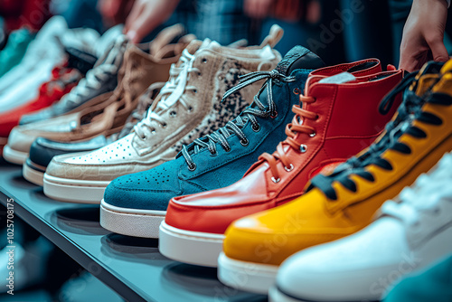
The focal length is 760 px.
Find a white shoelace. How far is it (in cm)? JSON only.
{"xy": [170, 94], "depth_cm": 86.0}
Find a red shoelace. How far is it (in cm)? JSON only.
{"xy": [291, 138], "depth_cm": 65.2}
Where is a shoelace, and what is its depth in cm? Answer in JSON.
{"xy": [241, 117], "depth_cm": 73.3}
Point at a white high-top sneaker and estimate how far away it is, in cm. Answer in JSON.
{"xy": [166, 120], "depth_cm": 83.5}
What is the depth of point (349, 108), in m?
0.640
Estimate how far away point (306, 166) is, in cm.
64.2
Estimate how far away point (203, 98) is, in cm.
82.4
